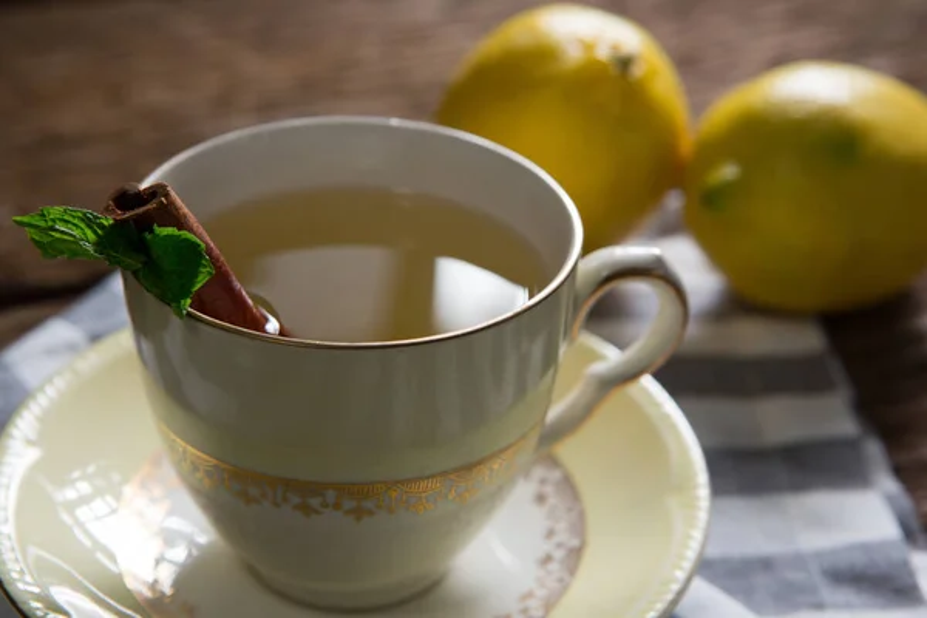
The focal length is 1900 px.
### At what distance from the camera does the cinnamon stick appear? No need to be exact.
Looks like 13 inches.

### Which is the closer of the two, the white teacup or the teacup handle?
The white teacup, I think.

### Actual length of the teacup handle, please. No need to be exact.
It measures roughly 2 inches.

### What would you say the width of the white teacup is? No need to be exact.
Around 4 inches across.

